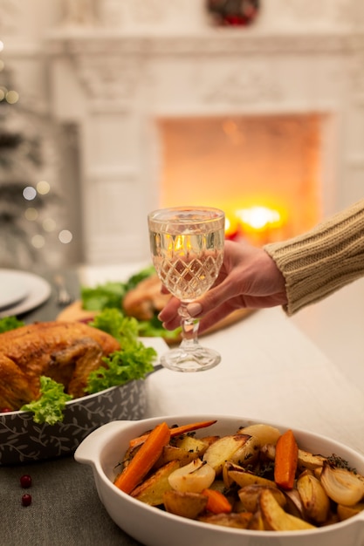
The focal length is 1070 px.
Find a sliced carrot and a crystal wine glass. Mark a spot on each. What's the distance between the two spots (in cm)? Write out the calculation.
Sliced carrot: pixel (174, 432), depth ≈ 106.3 cm
Crystal wine glass: pixel (188, 271), depth ≈ 113.1 cm
Gap across the image ≈ 16.0 cm
Depth gap = 113.1 - 106.3 = 6.8 cm
Distance = sqrt(gap across the image^2 + depth gap^2) = sqrt(16.0^2 + 6.8^2) = 17.4 cm
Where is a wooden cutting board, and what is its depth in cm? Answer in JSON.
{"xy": [88, 316], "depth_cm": 148.0}
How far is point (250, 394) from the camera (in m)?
1.256
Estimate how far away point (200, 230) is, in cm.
111.2
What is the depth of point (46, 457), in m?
1.121
